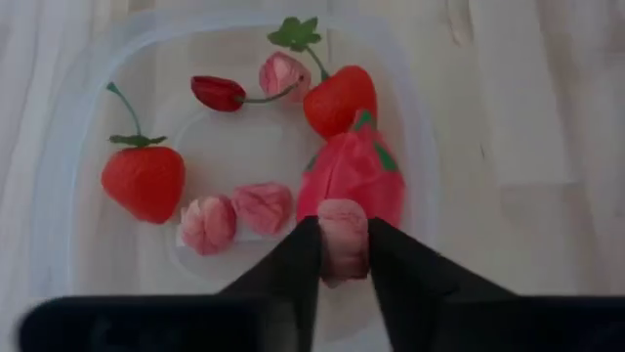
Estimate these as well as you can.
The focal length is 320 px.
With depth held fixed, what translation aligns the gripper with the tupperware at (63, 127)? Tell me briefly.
Just 17.6 cm left and 1.7 cm up.
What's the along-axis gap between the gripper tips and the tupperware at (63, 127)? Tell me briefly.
Still 10.8 cm.
